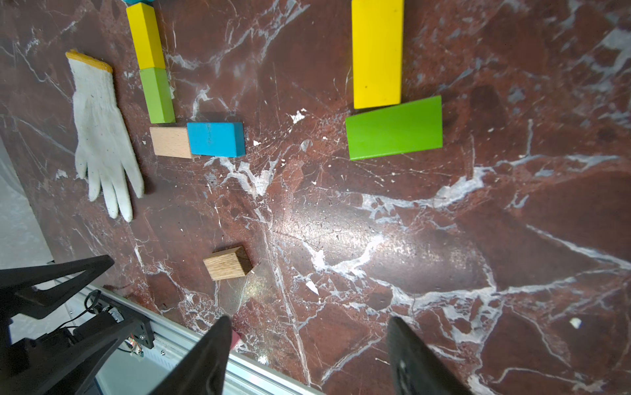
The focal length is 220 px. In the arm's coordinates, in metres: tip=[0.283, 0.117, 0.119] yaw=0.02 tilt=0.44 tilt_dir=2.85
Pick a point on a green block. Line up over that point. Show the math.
Green block: pixel (404, 128)
Going straight down, the gripper lands at: (363, 220)
Gap right in the image ≈ 0.024 m
Gap up in the image ≈ 0.073 m
Image right, in the arm's axes = (cos(yaw), sin(yaw)) = (cos(0.02), sin(0.02)) = (1.000, 0.020)
Image up, in the arm's axes = (-sin(yaw), cos(yaw)) = (-0.020, 1.000)
Move = gap right * image right + gap up * image up = 0.024 * (1.000, 0.020) + 0.073 * (-0.020, 1.000) = (0.023, 0.073) m
New position = tip + move = (0.283, 0.117) + (0.023, 0.073) = (0.306, 0.190) m
Length of the move = sqrt(0.023^2 + 0.073^2) = 0.077 m
Lined up to begin with (within 0.02 m)? 0.077 >= 0.02, so no
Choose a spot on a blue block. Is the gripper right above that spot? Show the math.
Blue block: pixel (215, 139)
Going straight down, the gripper lands at: (363, 220)
Gap right in the image ≈ -0.142 m
Gap up in the image ≈ 0.059 m
Image right, in the arm's axes = (cos(yaw), sin(yaw)) = (cos(0.02), sin(0.02)) = (1.000, 0.020)
Image up, in the arm's axes = (-sin(yaw), cos(yaw)) = (-0.020, 1.000)
Move = gap right * image right + gap up * image up = -0.142 * (1.000, 0.020) + 0.059 * (-0.020, 1.000) = (-0.143, 0.056) m
New position = tip + move = (0.283, 0.117) + (-0.143, 0.056) = (0.140, 0.173) m
Length of the move = sqrt((-0.143)^2 + 0.056^2) = 0.154 m
Lined up (within 0.02 m)? 0.154 >= 0.02, so no
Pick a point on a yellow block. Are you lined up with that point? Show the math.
Yellow block: pixel (378, 15)
Going straight down, the gripper lands at: (363, 220)
Gap right in the image ≈ 0.002 m
Gap up in the image ≈ 0.133 m
Image right, in the arm's axes = (cos(yaw), sin(yaw)) = (cos(0.02), sin(0.02)) = (1.000, 0.020)
Image up, in the arm's axes = (-sin(yaw), cos(yaw)) = (-0.020, 1.000)
Move = gap right * image right + gap up * image up = 0.002 * (1.000, 0.020) + 0.133 * (-0.020, 1.000) = (-0.001, 0.133) m
New position = tip + move = (0.283, 0.117) + (-0.001, 0.133) = (0.282, 0.250) m
Length of the move = sqrt((-0.001)^2 + 0.133^2) = 0.133 m
Lined up (within 0.02 m)? 0.133 >= 0.02, so no
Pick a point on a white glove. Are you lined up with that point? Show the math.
White glove: pixel (104, 155)
Going straight down, the gripper lands at: (363, 220)
Gap right in the image ≈ -0.363 m
Gap up in the image ≈ 0.029 m
Image right, in the arm's axes = (cos(yaw), sin(yaw)) = (cos(0.02), sin(0.02)) = (1.000, 0.020)
Image up, in the arm's axes = (-sin(yaw), cos(yaw)) = (-0.020, 1.000)
Move = gap right * image right + gap up * image up = -0.363 * (1.000, 0.020) + 0.029 * (-0.020, 1.000) = (-0.364, 0.022) m
New position = tip + move = (0.283, 0.117) + (-0.364, 0.022) = (-0.081, 0.139) m
Length of the move = sqrt((-0.364)^2 + 0.022^2) = 0.365 m
Lined up (within 0.02 m)? 0.365 >= 0.02, so no
